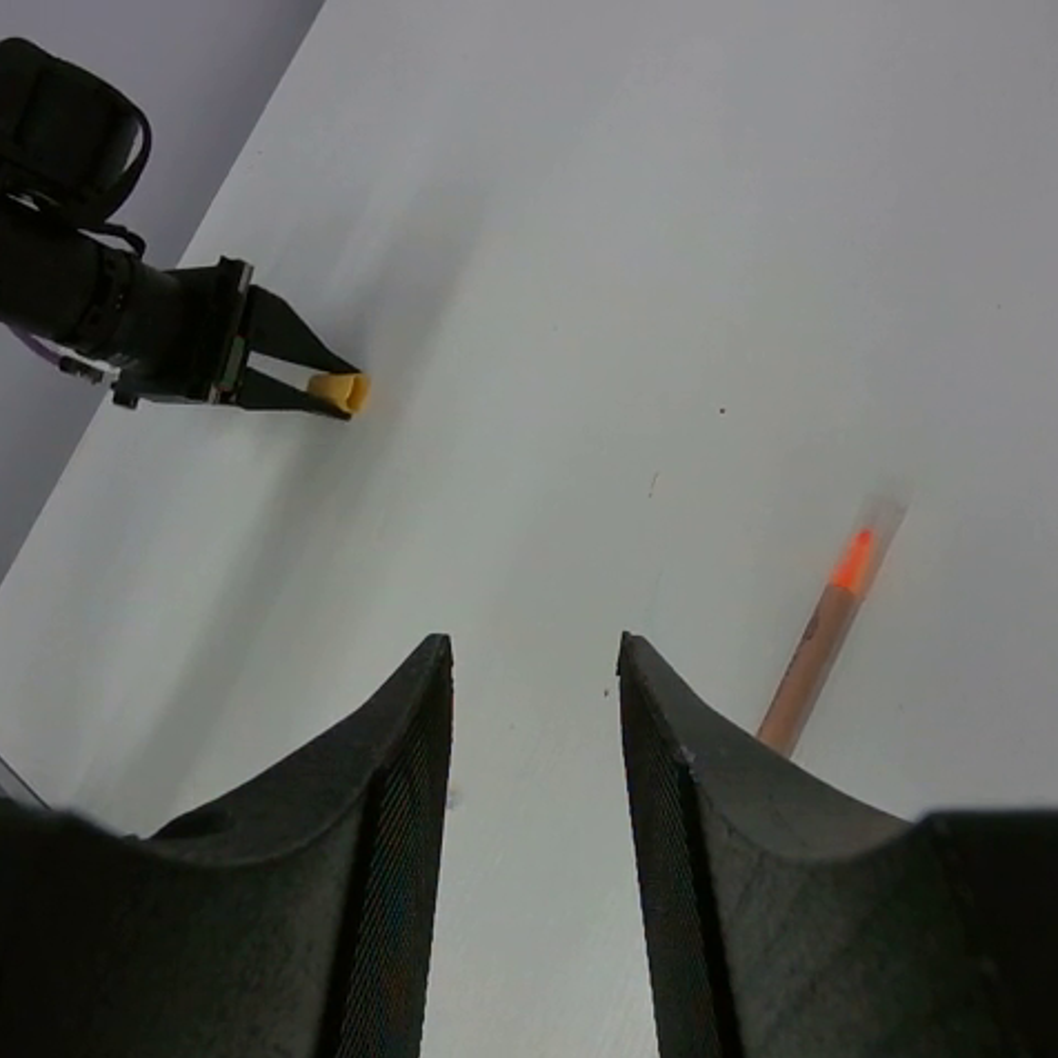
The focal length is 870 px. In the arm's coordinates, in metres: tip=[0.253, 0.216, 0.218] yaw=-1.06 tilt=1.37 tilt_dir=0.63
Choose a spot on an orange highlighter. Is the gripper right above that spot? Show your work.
Orange highlighter: pixel (852, 576)
Spot straight below the gripper: (832, 822)
Offset right in the picture ≈ 0.022 m
Offset up in the picture ≈ 0.087 m
Picture right, in the arm's axes = (cos(yaw), sin(yaw)) = (cos(-1.06), sin(-1.06)) = (0.489, -0.872)
Picture up, in the arm's axes = (-sin(yaw), cos(yaw)) = (0.872, 0.489)
Move = offset right × picture right + offset up × picture up = 0.022 × (0.489, -0.872) + 0.087 × (0.872, 0.489) = (0.087, 0.023) m
Target = tip + move = (0.253, 0.216) + (0.087, 0.023) = (0.340, 0.239) m
Distance to move = √(0.087² + 0.023²) = 0.090 m
Lined up (within 0.02 m)? 0.090 ≥ 0.02, so no
